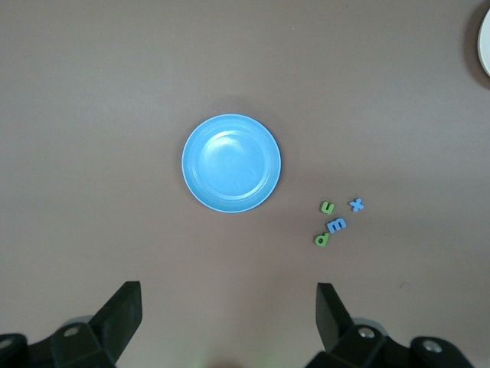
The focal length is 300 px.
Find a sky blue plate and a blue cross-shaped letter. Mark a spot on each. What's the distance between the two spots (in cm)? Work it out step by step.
Sky blue plate: pixel (230, 156), depth ~ 61.6 cm
Blue cross-shaped letter: pixel (356, 203), depth ~ 63.2 cm
Gap across the image ~ 28.4 cm
Depth gap = 63.2 - 61.6 = 1.6 cm
Distance = sqrt(gap across the image**2 + depth gap**2) = sqrt(28.4**2 + 1.6**2) = 28.4 cm
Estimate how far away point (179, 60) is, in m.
0.59
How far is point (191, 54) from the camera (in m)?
0.59
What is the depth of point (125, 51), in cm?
58.6
